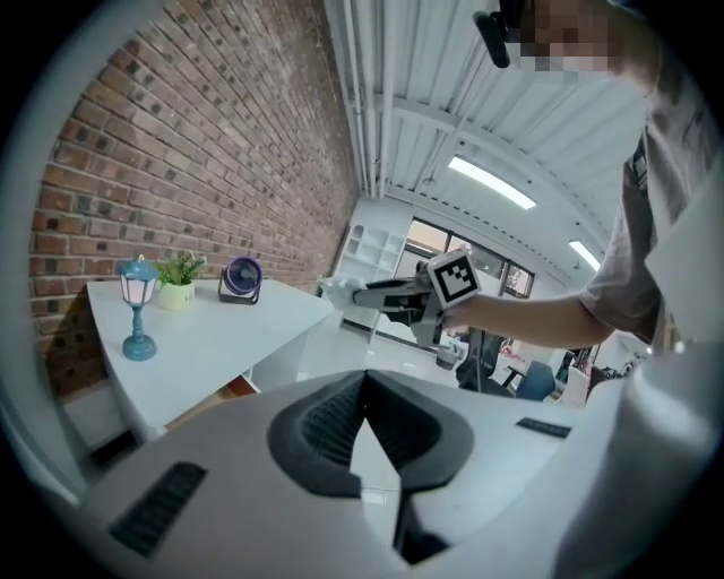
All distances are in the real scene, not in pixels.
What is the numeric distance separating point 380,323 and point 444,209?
2.585 metres

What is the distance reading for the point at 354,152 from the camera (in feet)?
6.255

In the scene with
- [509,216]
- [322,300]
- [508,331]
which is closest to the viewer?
[508,331]

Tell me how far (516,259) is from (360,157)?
4.010 m

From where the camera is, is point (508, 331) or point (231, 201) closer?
point (508, 331)

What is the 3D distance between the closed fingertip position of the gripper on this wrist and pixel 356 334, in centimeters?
297.3

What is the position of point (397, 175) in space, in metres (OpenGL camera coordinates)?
(0.606, 1.990, -2.637)

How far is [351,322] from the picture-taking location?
3.256 metres

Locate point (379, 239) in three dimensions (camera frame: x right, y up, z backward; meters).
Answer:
(0.293, 0.889, -2.936)

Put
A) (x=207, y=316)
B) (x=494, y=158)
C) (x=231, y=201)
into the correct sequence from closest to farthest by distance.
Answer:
1. (x=207, y=316)
2. (x=231, y=201)
3. (x=494, y=158)

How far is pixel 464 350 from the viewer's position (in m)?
2.664

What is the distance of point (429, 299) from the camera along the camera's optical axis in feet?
0.771

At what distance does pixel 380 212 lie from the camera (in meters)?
3.042

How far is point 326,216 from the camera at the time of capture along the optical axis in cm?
196.3

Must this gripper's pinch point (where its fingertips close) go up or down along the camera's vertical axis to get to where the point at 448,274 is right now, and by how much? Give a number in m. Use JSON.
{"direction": "up", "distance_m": 0.074}

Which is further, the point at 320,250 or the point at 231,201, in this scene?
the point at 320,250

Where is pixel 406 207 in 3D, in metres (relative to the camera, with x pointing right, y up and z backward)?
(0.837, 1.573, -3.038)

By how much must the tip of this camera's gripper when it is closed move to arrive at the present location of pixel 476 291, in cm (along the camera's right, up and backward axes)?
(15.1, 5.1, -10.4)

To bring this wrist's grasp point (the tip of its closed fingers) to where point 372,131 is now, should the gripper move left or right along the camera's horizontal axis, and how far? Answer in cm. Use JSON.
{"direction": "right", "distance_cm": 9.5}

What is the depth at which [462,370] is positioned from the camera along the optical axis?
4.720 feet

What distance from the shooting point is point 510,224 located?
2581 millimetres

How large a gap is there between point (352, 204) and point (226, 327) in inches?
113.37

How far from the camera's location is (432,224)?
3.310 m

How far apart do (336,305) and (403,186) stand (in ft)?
11.130

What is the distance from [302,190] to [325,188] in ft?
1.470

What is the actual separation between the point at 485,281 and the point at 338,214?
343.1 cm

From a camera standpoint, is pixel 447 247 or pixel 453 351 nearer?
pixel 453 351
